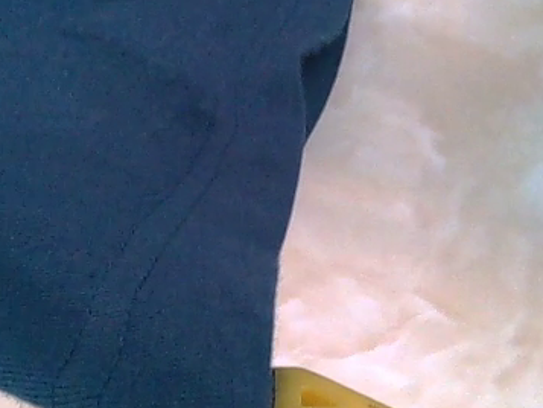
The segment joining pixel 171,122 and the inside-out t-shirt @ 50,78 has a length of 4.6 cm.
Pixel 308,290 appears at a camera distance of 22.7 cm.
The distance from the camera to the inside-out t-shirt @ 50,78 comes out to 21.1 cm.
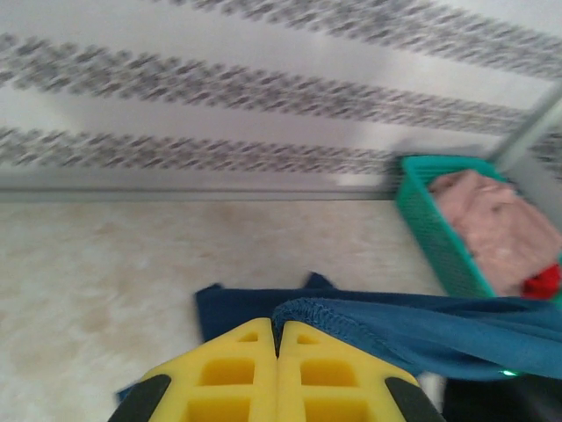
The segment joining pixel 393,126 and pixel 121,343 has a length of 57.4 cm.
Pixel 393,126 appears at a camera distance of 64.9 cm.
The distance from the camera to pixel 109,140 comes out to 51.8 cm.
